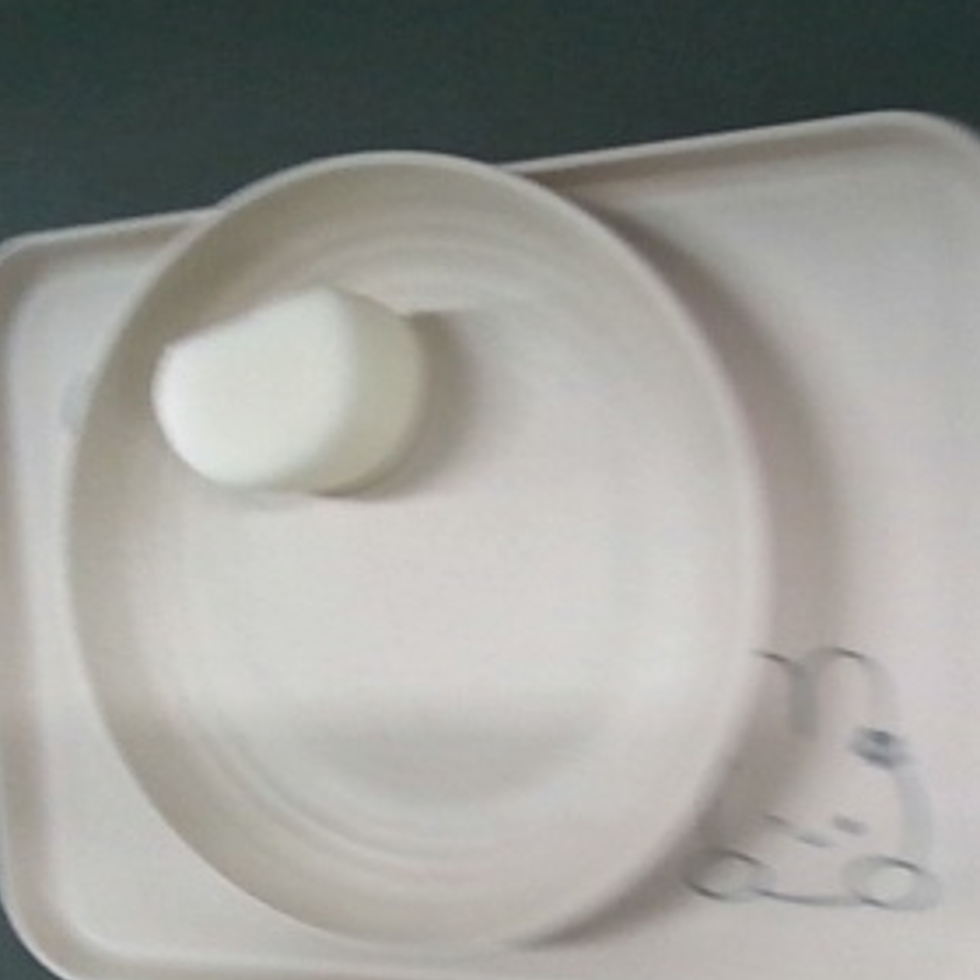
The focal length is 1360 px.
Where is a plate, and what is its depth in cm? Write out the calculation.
Pixel: (435, 701)
Endpoints: (414, 155), (414, 943)
Size in pixels = 943 - 155 = 788 px
Real size ≈ 20.5 cm
Distance from the camera = focal length × real size / size in pixels = 1360 × 20.5 / 788 = 35.4 cm
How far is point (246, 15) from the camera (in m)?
0.360
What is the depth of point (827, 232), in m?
0.311
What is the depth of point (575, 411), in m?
0.339
